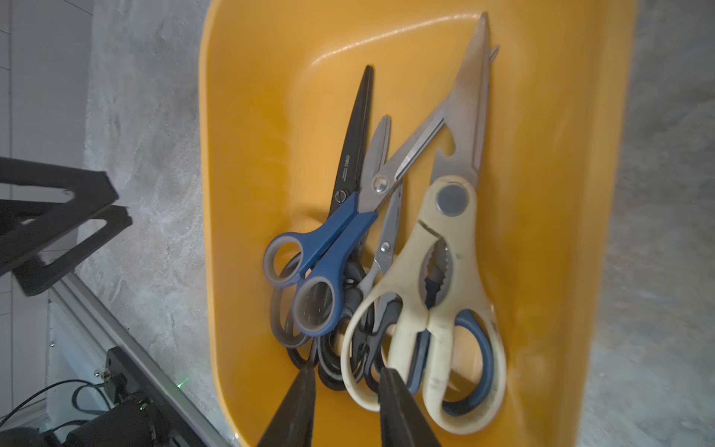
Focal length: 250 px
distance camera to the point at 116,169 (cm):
31.8
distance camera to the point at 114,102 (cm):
30.4
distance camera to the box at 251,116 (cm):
15.4
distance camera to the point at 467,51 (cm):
12.7
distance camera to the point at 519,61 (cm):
12.1
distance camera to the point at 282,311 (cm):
17.0
